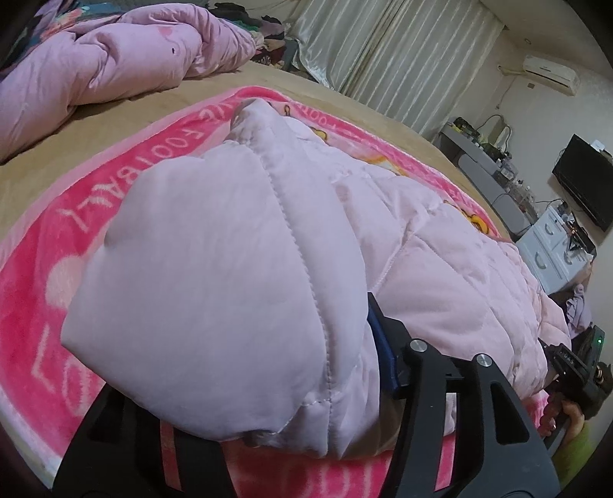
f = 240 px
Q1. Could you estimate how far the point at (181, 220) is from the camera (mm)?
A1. Depth: 61 millimetres.

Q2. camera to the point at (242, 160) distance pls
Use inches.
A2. Maybe 3.0 inches.

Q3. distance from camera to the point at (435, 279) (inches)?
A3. The camera is 4.8 inches from the point at (435, 279).

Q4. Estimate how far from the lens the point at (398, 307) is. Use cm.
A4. About 11.1 centimetres.

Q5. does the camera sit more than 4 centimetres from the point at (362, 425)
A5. Yes.

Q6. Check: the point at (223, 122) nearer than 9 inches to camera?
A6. No.

